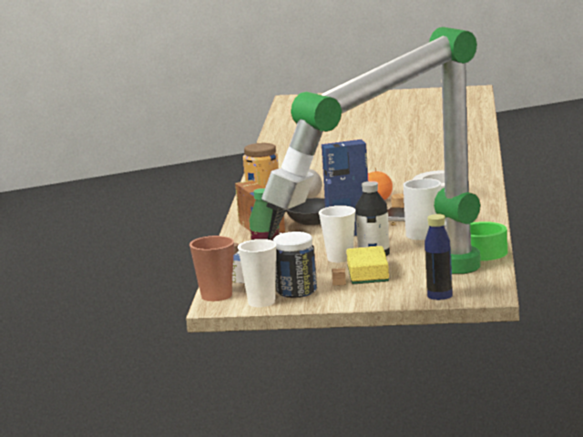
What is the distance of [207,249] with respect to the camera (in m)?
3.108

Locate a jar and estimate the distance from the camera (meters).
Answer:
(295,265), 3.113 meters

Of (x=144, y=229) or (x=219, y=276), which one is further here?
(x=144, y=229)

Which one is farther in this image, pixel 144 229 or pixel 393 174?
pixel 144 229

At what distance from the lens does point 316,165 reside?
399.3 centimetres

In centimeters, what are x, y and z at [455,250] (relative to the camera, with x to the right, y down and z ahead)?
(30.4, 6.0, 319.9)

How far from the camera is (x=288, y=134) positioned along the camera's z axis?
428.6 centimetres

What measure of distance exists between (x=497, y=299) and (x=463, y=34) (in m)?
0.476

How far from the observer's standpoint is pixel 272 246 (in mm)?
3109

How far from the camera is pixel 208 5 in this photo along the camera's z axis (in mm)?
6447

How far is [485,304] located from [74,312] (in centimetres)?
223.4

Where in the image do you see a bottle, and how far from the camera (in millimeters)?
(372,218), 3294 millimeters

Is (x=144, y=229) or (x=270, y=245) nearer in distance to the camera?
(x=270, y=245)

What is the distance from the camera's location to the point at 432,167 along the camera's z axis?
3.903m

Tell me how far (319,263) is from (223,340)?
1.468 m

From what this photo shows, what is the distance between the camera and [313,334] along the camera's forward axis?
15.554 ft

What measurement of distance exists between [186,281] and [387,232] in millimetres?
1990

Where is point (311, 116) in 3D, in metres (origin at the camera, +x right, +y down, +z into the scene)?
(0.034, -0.169, 2.850)

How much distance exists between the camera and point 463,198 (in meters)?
3.156
